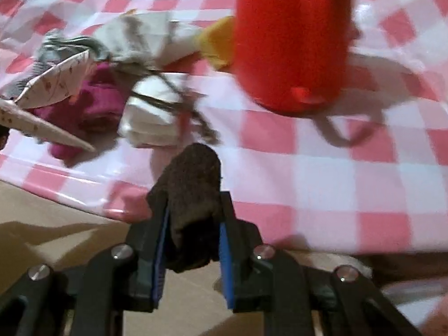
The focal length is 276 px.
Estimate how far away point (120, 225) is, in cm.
22.5
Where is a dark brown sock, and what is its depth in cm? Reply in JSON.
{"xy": [191, 192], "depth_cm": 11.0}
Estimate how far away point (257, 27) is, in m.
0.232
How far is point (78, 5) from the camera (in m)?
0.534
